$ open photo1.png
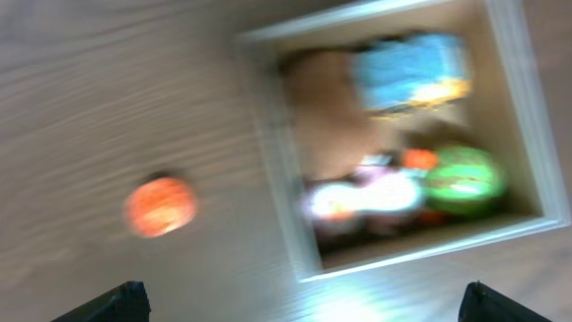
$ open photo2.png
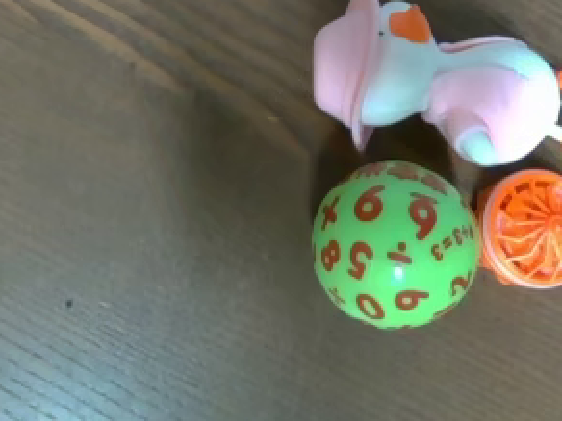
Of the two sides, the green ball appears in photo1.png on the right.
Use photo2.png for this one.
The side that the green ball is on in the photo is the right.
